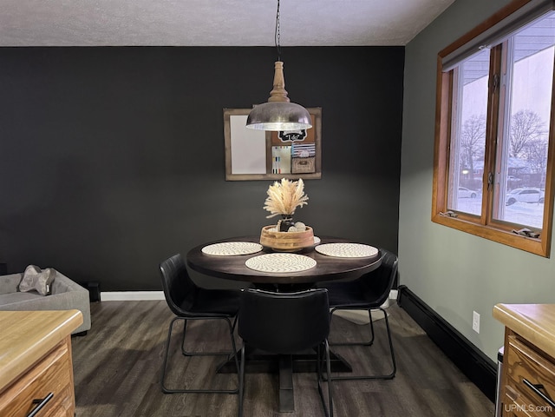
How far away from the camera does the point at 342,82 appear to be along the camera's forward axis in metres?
3.44

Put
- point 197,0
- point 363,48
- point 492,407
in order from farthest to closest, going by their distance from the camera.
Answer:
point 363,48 > point 197,0 > point 492,407

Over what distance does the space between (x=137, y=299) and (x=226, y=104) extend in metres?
2.16

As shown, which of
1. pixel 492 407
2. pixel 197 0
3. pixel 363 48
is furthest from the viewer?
pixel 363 48

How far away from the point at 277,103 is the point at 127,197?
2.12 metres

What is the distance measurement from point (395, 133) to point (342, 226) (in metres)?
1.05

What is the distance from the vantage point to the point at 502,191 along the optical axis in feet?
6.80

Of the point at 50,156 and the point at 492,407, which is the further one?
the point at 50,156

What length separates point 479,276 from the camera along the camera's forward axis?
7.20ft

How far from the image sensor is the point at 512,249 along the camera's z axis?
6.15ft

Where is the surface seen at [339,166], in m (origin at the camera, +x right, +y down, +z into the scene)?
(0.62, -0.42, 3.51)

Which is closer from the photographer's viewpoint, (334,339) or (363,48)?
(334,339)

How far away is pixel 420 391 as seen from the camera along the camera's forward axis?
81.7 inches

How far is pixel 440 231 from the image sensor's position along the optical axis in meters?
2.72

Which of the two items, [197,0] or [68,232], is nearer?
[197,0]

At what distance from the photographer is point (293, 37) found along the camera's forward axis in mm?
3172

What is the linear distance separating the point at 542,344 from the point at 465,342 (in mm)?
1604

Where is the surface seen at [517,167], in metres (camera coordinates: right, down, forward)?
(1.33, -0.23, 1.96)

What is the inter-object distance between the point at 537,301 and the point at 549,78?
1.08 metres

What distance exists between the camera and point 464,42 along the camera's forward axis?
7.59 feet

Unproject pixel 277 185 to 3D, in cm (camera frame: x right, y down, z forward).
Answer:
(0, -15, 228)

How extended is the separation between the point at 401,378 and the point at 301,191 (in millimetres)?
1329

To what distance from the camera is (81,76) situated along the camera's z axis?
11.1 ft
